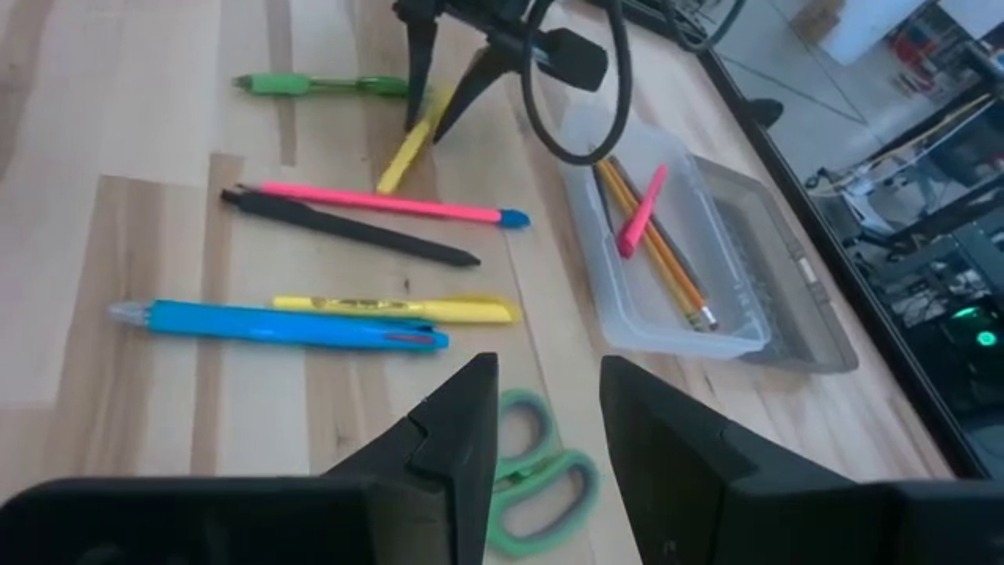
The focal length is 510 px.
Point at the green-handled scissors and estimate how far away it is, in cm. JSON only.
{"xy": [540, 470], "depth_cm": 25.8}
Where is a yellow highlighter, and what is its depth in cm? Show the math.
Position in the image: (392, 306)
Edge pixels: (281, 309), (518, 309)
Size in pixels = 518 − 281 = 237 px
True size ≈ 13.1 cm
Depth = focal length × true size ÷ size in pixels = 510 × 13.1 ÷ 237 = 28.2 cm
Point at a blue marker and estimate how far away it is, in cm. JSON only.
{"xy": [283, 327], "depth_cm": 22.9}
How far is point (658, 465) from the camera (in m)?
0.076
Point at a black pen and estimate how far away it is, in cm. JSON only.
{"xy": [353, 228], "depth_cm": 28.0}
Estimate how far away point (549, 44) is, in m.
0.336
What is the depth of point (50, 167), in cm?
22.5
